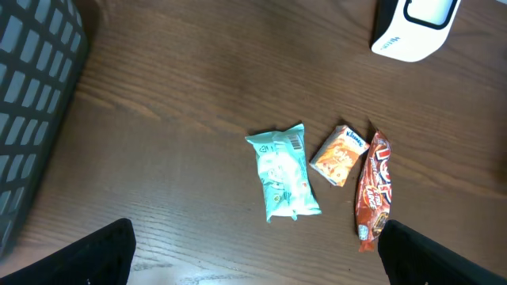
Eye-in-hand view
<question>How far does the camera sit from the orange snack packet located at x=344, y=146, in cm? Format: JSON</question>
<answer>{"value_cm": 35.1}</answer>
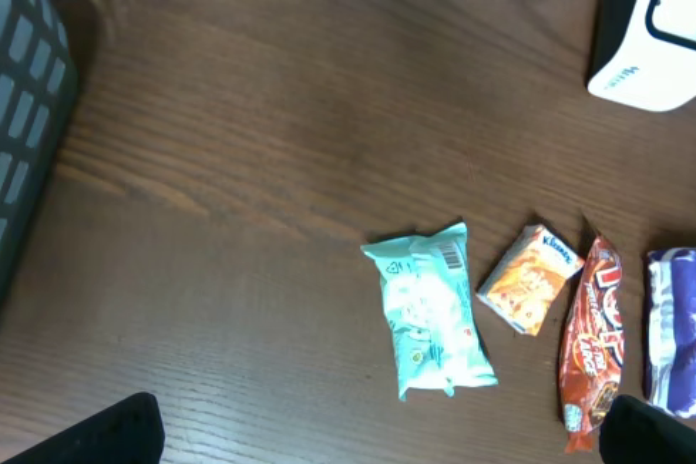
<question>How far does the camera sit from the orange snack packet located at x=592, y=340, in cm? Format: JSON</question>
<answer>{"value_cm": 36.4}</answer>
